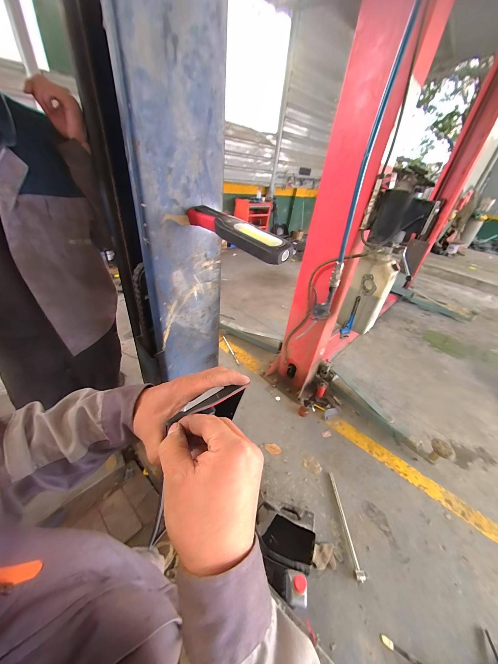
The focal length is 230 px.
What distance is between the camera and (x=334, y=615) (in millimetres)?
916

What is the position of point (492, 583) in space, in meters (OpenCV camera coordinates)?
(1.074, 1.107, 1.032)

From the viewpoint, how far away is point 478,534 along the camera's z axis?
118.6cm

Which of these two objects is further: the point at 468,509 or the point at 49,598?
the point at 468,509

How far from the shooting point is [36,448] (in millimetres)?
285

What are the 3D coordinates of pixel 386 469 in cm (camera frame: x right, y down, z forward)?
(82.5, 82.7, 140.7)

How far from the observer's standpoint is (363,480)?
135.7 centimetres

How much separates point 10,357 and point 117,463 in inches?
30.73

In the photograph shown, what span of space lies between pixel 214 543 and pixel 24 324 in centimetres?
87.7

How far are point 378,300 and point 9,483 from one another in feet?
4.594

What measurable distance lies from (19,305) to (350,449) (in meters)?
1.744

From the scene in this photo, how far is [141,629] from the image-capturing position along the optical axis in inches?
8.98

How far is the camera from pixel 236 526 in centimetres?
17.2

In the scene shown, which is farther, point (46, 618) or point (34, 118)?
point (34, 118)

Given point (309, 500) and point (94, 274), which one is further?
point (309, 500)

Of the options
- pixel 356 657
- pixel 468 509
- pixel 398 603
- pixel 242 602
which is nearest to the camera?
pixel 242 602

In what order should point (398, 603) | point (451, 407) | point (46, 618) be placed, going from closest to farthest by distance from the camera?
1. point (46, 618)
2. point (398, 603)
3. point (451, 407)

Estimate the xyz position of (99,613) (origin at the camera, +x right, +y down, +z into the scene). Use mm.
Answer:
(-137, 258, 215)

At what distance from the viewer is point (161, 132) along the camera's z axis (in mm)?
473

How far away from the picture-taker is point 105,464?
1.258 metres

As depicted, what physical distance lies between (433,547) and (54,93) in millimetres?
2111

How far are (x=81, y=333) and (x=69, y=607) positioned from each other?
0.760 m

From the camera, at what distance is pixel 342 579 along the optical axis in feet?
3.268
